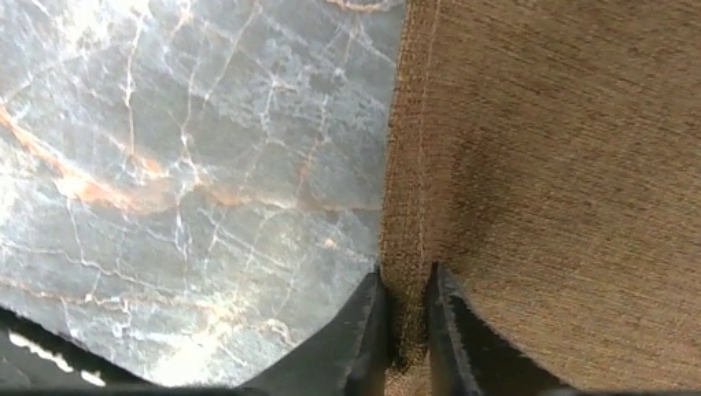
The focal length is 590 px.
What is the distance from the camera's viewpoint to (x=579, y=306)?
150 millimetres

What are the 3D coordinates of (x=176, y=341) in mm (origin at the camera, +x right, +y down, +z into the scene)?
(-46, 39, 164)

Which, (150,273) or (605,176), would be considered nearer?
(605,176)

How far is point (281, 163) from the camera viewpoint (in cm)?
13.9

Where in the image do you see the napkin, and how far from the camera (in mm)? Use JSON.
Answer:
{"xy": [686, 159], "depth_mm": 130}

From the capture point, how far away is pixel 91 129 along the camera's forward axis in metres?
0.138

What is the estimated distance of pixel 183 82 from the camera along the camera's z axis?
132mm

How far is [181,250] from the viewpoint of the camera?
15.1cm

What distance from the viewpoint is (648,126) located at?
0.128 m

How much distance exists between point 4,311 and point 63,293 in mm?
17

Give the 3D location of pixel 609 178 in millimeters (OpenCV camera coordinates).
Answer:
(61, -5, 134)

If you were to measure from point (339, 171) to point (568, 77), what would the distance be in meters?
0.055

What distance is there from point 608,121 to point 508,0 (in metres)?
0.036

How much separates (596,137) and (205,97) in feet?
0.286

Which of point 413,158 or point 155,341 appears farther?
point 155,341

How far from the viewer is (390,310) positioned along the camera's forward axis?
147 millimetres

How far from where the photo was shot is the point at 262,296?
15.6 cm
